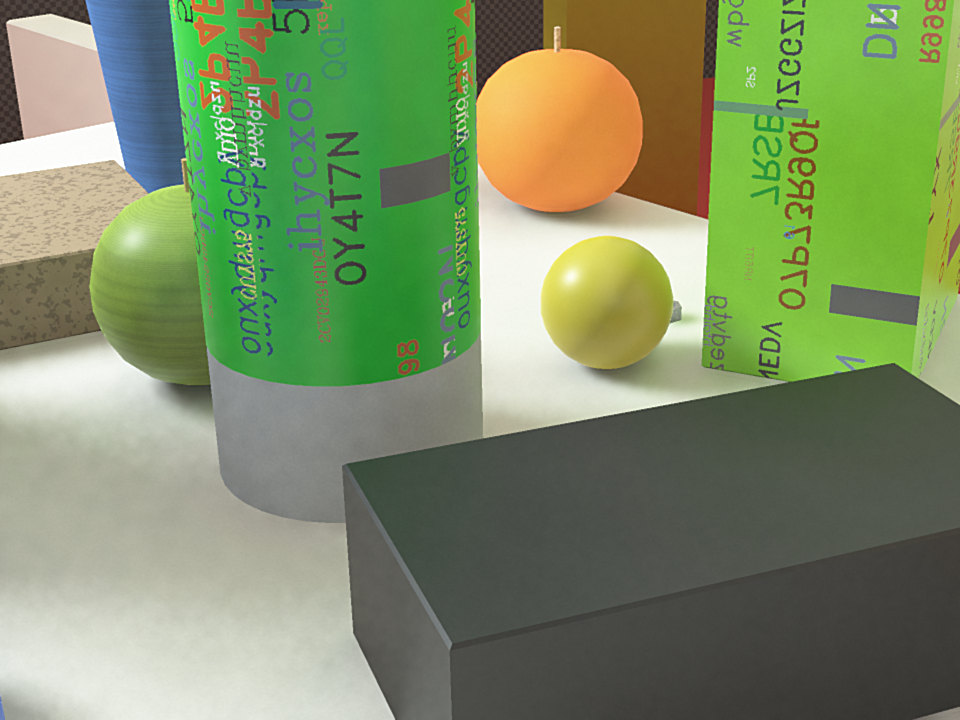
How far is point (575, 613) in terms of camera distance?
258mm

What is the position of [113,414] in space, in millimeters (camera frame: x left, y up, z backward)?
(113, -17, -440)

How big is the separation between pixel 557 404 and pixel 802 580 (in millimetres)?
175

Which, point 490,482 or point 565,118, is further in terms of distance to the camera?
point 565,118

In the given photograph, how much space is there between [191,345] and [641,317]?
0.451ft

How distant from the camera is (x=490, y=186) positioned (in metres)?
0.648

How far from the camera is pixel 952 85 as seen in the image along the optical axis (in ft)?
1.348

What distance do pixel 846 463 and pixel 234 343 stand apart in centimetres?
15.7

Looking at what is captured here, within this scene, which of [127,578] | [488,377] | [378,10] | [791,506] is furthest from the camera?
[488,377]

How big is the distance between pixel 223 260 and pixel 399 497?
3.71 inches

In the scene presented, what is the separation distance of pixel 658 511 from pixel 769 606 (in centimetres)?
3.1

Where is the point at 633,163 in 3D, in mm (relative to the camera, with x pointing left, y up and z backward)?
(-64, 82, -598)

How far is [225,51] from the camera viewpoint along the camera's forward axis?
0.332 m

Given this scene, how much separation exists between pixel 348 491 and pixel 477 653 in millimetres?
69

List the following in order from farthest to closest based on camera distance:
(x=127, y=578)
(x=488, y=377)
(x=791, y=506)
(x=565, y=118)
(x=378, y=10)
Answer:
1. (x=565, y=118)
2. (x=488, y=377)
3. (x=127, y=578)
4. (x=378, y=10)
5. (x=791, y=506)

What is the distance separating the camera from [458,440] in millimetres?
386

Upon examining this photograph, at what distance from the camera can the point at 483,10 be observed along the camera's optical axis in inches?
147.99

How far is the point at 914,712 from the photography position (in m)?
0.297

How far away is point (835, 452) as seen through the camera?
0.312m

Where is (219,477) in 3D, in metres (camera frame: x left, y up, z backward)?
(0.073, -0.033, -0.402)

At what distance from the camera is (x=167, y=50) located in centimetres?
58.2

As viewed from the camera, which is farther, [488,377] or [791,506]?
[488,377]
